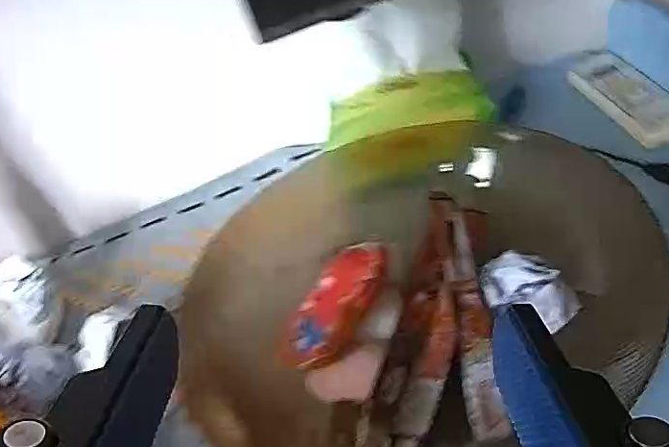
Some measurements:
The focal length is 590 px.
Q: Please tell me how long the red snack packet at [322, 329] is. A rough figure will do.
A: Approximately 8 centimeters.
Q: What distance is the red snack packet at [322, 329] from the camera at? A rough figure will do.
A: Approximately 32 centimeters.
